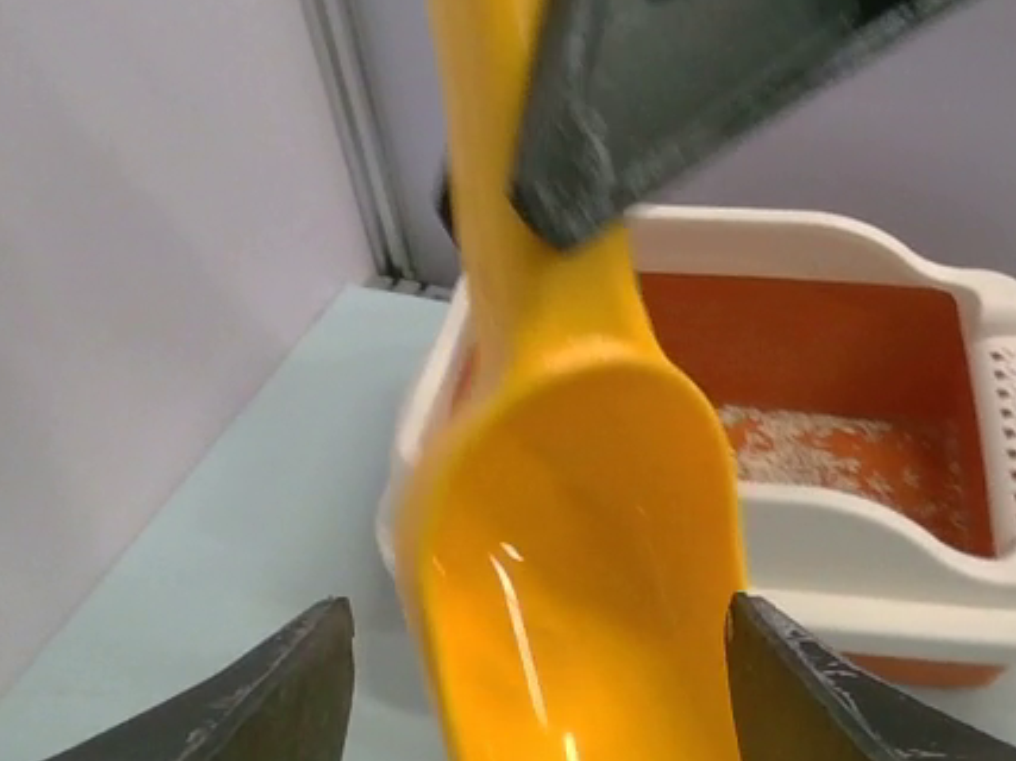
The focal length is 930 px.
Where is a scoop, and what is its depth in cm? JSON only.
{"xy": [572, 543], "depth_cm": 17.5}
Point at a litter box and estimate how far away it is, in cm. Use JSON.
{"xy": [910, 405], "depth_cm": 64.8}
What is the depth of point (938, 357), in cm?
60.6
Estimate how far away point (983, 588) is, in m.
0.436
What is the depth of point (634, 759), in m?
0.179
